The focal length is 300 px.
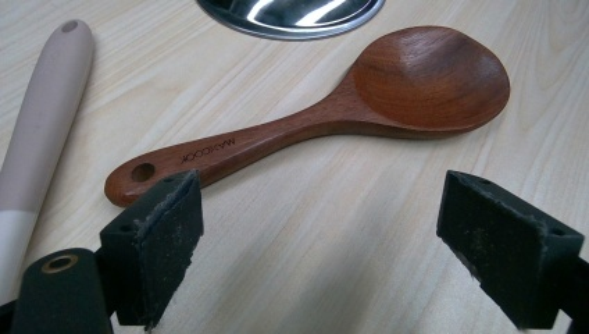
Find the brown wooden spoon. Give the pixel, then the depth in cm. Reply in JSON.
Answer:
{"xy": [334, 118], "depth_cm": 14.8}

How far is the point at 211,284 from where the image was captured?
0.398ft

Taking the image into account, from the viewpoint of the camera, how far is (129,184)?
0.418 ft

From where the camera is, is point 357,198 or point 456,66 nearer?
point 357,198

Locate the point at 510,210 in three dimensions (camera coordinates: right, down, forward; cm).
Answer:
(4.8, 1.0, 6.6)

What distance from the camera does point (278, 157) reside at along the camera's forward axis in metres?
0.152

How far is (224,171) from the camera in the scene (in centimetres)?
13.9

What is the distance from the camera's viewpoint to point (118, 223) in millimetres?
62

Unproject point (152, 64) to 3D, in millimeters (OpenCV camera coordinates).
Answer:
(-85, -61, 179)

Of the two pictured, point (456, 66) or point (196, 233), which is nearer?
point (196, 233)

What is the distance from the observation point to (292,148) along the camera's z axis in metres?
0.155

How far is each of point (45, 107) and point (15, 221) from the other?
5.6 centimetres

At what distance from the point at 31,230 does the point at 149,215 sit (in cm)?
9.5

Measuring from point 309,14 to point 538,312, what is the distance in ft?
0.647

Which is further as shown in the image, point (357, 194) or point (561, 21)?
point (561, 21)

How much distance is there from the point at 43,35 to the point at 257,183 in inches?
6.73

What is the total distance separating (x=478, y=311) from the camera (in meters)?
0.121

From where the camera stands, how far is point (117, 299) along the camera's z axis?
62 millimetres
